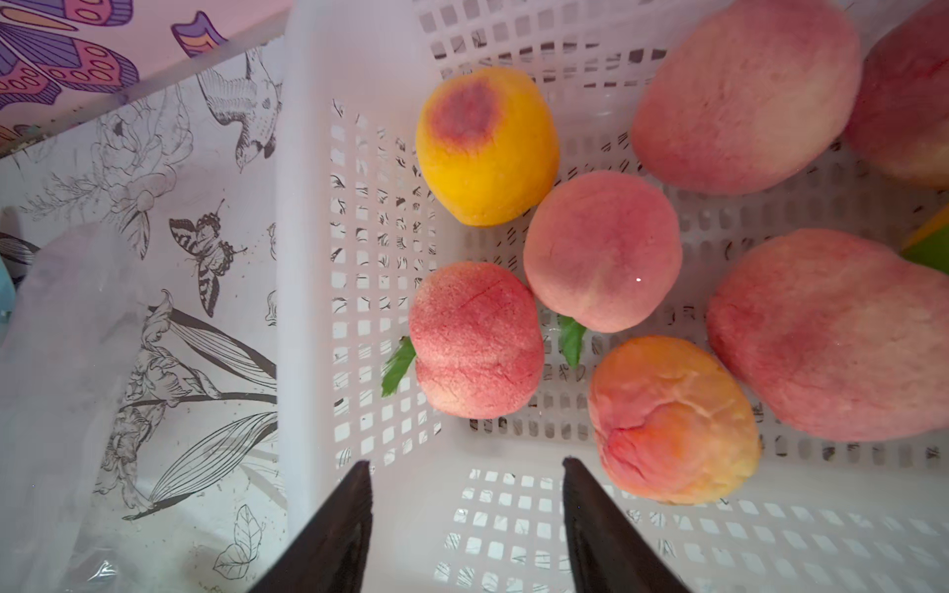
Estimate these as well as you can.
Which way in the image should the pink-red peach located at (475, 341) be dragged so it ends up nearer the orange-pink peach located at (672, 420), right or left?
right

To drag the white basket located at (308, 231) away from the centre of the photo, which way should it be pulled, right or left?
left

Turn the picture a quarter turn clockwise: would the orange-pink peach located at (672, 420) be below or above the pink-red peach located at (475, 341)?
below

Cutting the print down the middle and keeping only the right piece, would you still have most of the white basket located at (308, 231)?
no

